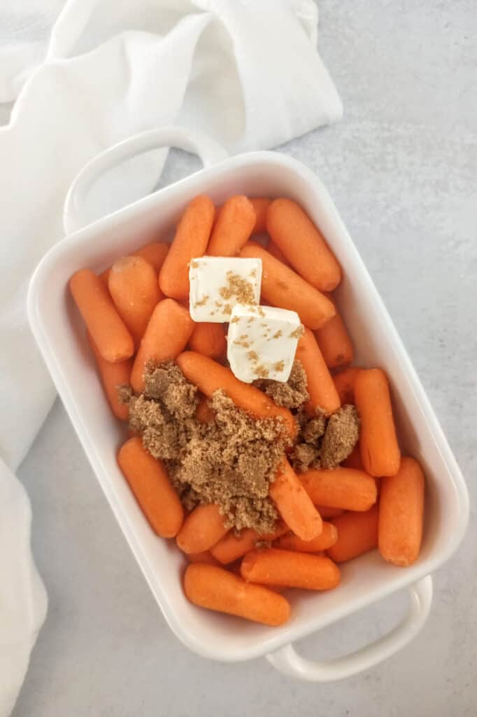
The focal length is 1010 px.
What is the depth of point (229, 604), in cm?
41.6
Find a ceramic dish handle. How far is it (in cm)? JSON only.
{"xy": [366, 652], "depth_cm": 41.5}
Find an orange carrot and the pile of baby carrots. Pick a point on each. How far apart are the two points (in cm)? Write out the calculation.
Orange carrot: at (231, 387), depth ≈ 41.1 cm
Pile of baby carrots: at (324, 353), depth ≈ 43.9 cm
Gap across the image ≈ 4.2 cm
Depth gap = 43.9 − 41.1 = 2.8 cm
Distance = √(gap across the image² + depth gap²) = √(4.2² + 2.8²) = 5.0 cm
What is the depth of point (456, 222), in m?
0.484
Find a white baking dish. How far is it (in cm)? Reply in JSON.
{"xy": [367, 342], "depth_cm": 43.0}
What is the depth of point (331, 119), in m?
0.483
